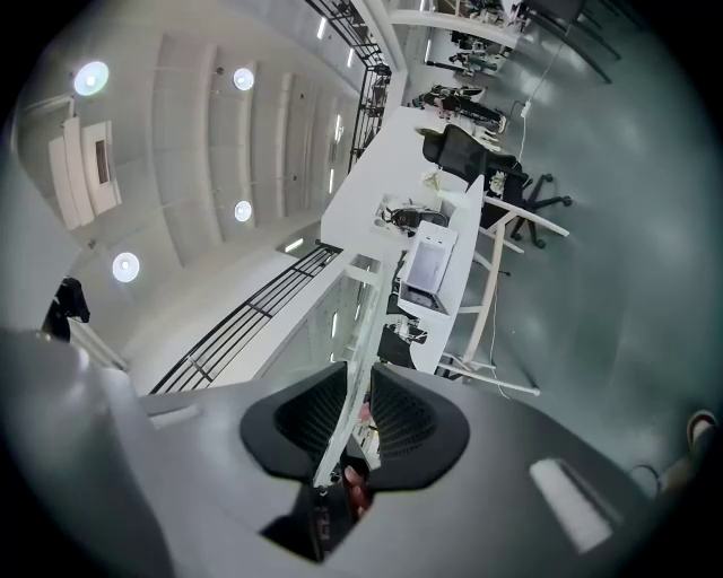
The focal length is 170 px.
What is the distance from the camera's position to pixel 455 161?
4.013 ft

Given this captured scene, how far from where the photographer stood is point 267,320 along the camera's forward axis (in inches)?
122.53

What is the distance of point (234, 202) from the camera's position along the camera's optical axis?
4.150 metres

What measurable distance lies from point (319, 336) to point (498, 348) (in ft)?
14.132

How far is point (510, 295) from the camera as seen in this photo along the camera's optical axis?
4.211 ft

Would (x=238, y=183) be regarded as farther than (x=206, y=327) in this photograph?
Yes

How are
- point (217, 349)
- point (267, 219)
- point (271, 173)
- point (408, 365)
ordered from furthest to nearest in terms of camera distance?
1. point (267, 219)
2. point (271, 173)
3. point (217, 349)
4. point (408, 365)

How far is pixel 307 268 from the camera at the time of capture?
179.49 inches

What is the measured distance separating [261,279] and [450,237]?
427.7 cm

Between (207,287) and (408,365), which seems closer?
(408,365)

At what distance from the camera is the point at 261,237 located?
509.9cm

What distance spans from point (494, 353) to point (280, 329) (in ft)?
10.339

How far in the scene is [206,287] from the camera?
3.317 meters

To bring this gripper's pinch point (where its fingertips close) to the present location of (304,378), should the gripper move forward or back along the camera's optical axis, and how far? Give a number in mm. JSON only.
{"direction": "back", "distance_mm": 28}

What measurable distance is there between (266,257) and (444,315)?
512.0cm

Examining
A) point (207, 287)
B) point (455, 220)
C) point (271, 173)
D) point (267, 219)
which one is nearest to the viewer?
point (455, 220)

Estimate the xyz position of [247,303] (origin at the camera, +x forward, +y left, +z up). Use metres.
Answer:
(3.274, 2.459, -0.349)

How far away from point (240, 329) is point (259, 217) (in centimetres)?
420.9

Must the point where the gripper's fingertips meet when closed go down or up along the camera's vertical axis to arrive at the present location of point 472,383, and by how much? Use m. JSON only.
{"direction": "down", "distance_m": 0.936}

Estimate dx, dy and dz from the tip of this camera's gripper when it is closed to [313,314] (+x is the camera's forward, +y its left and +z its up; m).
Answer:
(3.699, 1.117, -0.577)

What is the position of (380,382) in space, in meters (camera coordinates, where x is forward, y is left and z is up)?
(0.088, -0.010, -0.053)

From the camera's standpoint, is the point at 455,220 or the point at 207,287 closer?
the point at 455,220

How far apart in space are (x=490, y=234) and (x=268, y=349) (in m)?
3.372

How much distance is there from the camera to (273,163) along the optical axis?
455.1 centimetres

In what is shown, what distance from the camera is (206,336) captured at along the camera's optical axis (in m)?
2.522

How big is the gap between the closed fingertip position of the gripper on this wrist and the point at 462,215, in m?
1.270

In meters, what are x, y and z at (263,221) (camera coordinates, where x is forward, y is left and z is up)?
(5.479, 3.568, 2.351)
